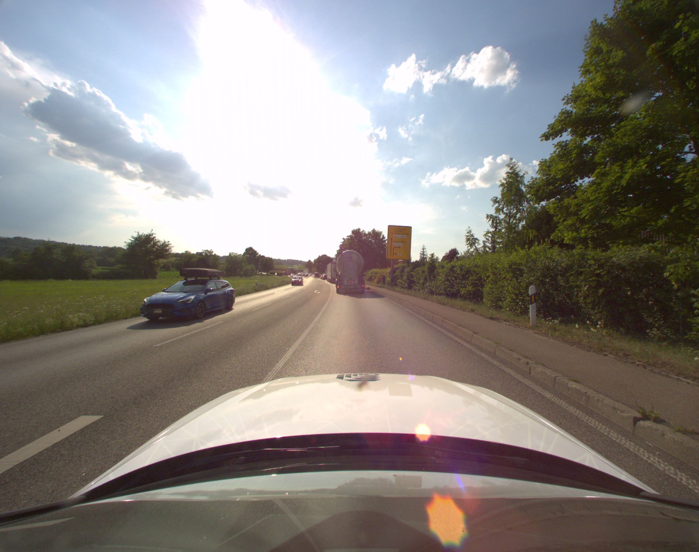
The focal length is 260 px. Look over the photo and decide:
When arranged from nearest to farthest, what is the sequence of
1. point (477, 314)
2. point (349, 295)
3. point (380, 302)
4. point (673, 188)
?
point (673, 188) < point (477, 314) < point (380, 302) < point (349, 295)

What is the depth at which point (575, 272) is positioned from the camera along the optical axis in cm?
649

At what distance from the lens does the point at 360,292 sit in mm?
23406

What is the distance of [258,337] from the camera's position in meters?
6.69

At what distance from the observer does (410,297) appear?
16.6 metres

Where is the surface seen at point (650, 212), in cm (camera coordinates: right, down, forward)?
(822, -169, 725)

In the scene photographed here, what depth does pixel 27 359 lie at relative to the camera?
506 centimetres

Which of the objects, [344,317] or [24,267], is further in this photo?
[24,267]

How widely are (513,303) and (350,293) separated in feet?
52.8

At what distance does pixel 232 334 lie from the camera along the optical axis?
6987mm

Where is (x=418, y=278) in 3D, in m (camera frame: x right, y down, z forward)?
(5.03, 0.32, 20.36)

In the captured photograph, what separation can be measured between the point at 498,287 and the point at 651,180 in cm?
485

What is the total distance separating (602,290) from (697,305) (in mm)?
1599

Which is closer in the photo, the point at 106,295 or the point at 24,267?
the point at 106,295

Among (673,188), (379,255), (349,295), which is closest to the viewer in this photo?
(673,188)

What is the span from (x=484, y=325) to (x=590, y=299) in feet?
7.73

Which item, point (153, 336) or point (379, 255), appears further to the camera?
point (379, 255)

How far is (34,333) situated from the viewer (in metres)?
7.15

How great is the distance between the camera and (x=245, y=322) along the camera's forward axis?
346 inches

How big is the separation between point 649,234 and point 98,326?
16042 mm

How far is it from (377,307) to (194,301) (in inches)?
305

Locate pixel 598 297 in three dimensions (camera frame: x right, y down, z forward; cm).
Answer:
(548, 51, 587)

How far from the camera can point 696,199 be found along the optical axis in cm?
536
